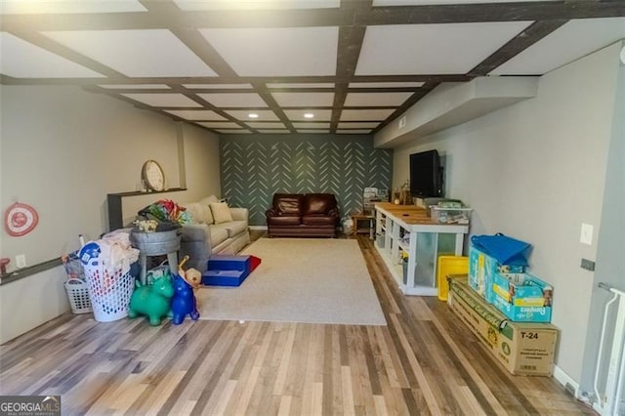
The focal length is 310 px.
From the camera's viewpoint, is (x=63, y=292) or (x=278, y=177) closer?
(x=63, y=292)

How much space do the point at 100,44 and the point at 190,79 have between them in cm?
79

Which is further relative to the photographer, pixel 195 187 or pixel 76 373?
pixel 195 187

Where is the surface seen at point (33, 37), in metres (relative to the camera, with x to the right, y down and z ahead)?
(-1.69, -1.03, 1.84)

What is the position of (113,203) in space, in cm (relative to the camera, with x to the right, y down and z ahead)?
(-238, -5, 365)

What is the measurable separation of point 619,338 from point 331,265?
3264 mm

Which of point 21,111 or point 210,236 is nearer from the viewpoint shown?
point 21,111

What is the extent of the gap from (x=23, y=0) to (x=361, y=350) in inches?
116

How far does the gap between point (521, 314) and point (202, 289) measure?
10.6ft

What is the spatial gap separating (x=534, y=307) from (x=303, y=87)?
2729 mm

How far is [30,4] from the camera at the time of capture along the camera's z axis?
4.85ft

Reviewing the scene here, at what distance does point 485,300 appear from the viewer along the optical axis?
8.76 ft

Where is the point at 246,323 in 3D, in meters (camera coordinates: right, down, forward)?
(-0.62, 1.09, 2.88)

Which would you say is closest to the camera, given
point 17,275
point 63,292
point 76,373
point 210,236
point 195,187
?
point 76,373

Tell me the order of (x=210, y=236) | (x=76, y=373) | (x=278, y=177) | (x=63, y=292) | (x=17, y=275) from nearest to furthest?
(x=76, y=373) < (x=17, y=275) < (x=63, y=292) < (x=210, y=236) < (x=278, y=177)

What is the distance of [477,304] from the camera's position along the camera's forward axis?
2.68 meters

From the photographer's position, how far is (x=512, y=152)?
2.71 meters

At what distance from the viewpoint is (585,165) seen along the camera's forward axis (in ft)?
6.33

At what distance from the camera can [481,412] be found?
1.82 m

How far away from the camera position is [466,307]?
287 centimetres

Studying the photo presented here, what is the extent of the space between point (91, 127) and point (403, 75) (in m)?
3.33

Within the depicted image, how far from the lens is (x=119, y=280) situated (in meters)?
2.86

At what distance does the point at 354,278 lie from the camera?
4062 millimetres
